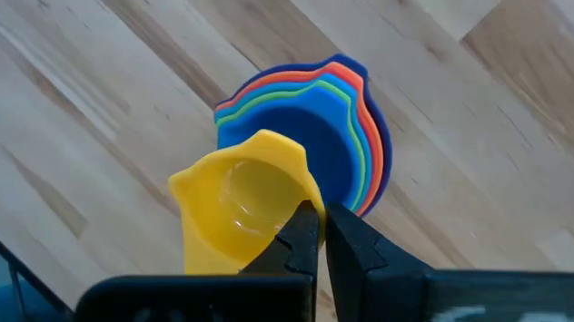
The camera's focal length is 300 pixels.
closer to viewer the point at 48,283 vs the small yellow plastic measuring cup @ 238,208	the small yellow plastic measuring cup @ 238,208
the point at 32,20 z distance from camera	24 cm
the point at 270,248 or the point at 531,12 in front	the point at 270,248
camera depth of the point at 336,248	8 cm
